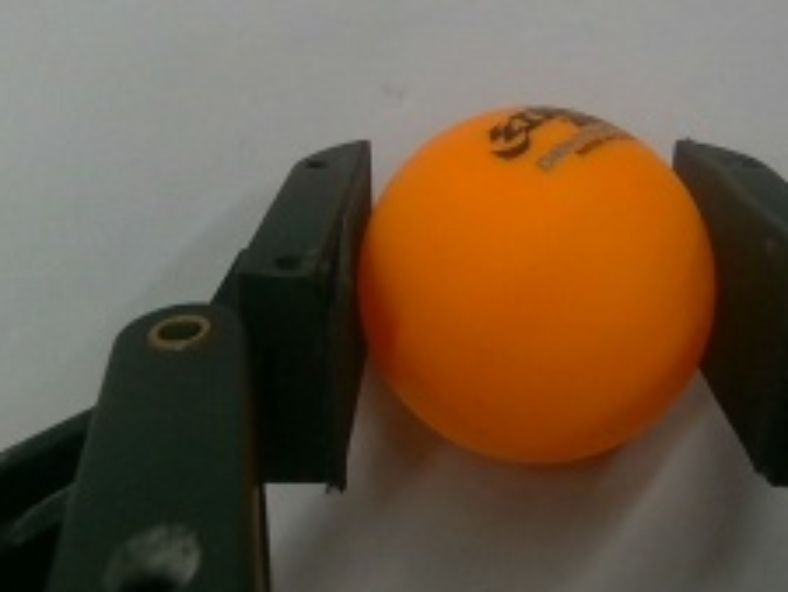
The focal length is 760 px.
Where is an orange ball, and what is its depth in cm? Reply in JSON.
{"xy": [534, 271], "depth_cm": 6.3}
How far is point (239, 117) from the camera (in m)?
0.123
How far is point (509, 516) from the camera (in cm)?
9.6
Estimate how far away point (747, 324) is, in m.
0.080
